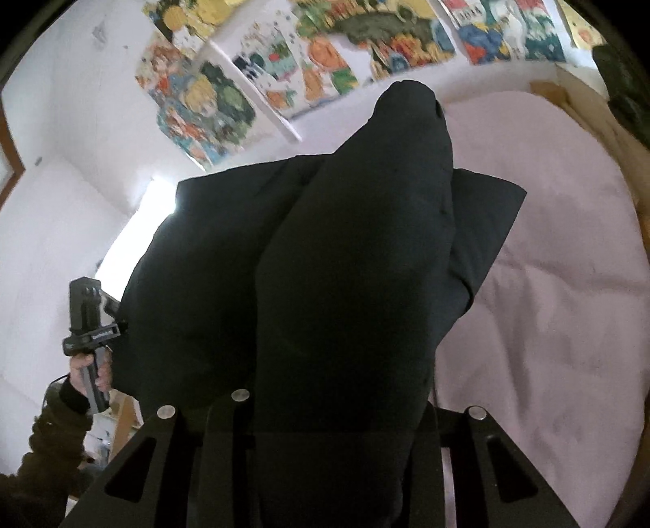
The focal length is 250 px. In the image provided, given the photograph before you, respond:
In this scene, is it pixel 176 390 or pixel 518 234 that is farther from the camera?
pixel 518 234

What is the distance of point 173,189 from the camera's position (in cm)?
119.2

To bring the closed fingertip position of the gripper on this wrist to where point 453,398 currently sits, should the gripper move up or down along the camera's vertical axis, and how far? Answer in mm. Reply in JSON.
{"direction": "down", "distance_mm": 58}

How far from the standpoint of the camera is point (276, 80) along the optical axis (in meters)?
0.505

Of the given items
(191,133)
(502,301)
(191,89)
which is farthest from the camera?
(191,133)

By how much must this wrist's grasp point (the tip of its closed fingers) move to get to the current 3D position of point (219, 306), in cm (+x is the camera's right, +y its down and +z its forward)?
(-6.4, -2.2, 1.6)

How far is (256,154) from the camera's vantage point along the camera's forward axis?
80.5 centimetres

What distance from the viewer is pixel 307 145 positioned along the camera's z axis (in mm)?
592

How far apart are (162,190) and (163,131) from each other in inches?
21.84

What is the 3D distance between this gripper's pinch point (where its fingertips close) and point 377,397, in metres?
0.069

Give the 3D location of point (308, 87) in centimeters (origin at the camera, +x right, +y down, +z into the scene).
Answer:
(-3.5, -51.5, 50.9)

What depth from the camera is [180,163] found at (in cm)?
96.2

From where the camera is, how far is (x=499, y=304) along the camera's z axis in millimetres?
193

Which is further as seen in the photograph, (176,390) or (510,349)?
(510,349)

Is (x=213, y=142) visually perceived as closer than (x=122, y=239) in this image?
Yes

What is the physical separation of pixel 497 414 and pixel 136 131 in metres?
1.466

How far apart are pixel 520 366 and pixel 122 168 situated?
191.7 cm

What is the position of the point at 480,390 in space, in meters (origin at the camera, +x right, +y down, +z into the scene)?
(0.129, 0.087, 0.159)

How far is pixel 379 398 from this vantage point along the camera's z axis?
0.062 m

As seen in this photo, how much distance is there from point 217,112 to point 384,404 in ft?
3.026

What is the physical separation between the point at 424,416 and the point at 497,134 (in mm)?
412

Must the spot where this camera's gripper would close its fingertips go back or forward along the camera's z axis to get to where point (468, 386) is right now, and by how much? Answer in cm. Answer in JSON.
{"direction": "forward", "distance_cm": 3.7}

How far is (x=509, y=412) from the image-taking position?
0.145 metres

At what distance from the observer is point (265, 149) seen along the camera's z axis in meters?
0.773

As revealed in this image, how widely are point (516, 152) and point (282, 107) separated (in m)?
0.619

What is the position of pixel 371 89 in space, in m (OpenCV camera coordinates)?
(0.123, -0.477, 0.473)

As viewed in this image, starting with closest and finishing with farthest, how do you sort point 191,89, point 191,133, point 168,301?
1. point 168,301
2. point 191,89
3. point 191,133
